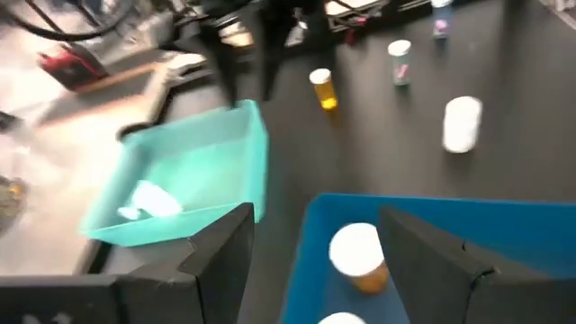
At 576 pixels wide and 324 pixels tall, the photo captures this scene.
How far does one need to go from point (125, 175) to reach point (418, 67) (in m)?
0.51

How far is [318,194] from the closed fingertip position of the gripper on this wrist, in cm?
27.1

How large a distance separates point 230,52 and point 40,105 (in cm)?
416.4

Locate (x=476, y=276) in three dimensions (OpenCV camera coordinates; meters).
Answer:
(0.037, 0.022, 0.058)

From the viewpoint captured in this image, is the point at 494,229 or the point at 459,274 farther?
the point at 494,229

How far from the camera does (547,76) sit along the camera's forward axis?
1.195 feet

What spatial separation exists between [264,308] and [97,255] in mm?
289

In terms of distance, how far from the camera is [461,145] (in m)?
0.33

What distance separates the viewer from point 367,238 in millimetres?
254

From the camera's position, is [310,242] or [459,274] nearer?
[459,274]

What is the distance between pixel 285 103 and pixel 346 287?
12.68 inches

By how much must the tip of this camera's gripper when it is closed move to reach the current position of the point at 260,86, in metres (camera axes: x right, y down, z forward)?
(-0.037, -0.088, 0.148)

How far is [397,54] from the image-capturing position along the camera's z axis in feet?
1.33

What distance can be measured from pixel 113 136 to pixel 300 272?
8.474ft

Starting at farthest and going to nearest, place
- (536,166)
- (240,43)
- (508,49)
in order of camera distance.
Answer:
1. (240,43)
2. (508,49)
3. (536,166)

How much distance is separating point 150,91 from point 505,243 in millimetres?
2851

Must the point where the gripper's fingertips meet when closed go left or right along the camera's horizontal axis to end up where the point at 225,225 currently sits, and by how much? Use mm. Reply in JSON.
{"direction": "left", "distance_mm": 29}

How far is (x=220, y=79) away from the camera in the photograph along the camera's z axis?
0.28 metres

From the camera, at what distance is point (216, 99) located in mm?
598

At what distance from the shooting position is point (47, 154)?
2.58 meters

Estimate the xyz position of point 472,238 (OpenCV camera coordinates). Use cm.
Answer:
(17.7, 7.3, 28.2)

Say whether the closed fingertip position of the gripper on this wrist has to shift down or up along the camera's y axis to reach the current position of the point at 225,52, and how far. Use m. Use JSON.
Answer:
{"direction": "up", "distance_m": 0.133}

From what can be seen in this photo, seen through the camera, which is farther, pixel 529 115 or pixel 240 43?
pixel 240 43

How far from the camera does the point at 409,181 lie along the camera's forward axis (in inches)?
13.58

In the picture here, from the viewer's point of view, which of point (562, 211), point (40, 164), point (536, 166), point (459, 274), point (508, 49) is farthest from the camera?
point (40, 164)

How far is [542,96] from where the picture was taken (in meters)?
0.35

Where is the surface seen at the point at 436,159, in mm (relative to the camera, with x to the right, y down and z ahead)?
(175, -6, 350)
